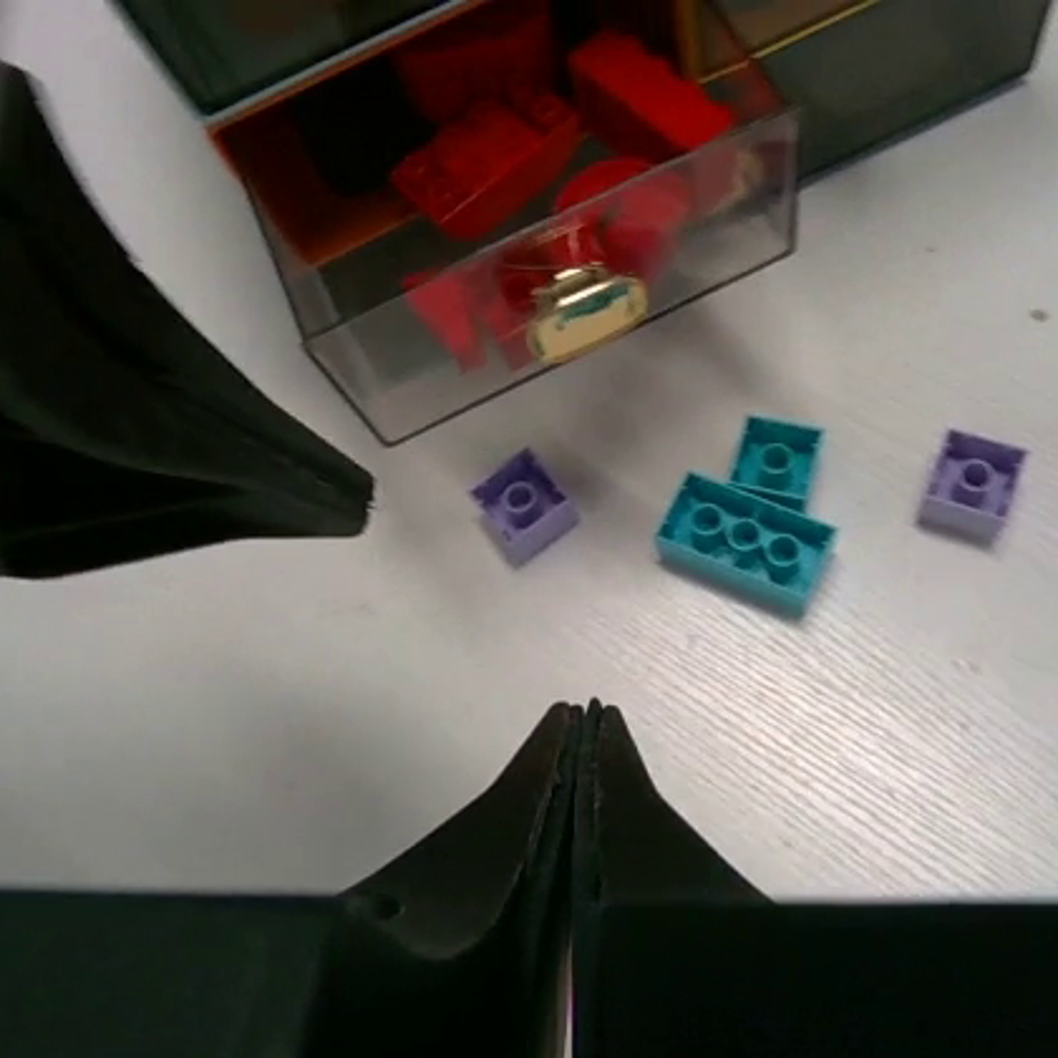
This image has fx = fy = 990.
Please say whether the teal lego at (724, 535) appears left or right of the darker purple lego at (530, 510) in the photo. Right
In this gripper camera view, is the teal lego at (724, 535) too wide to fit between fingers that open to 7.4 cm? Nope
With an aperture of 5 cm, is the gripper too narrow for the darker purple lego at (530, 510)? Nope
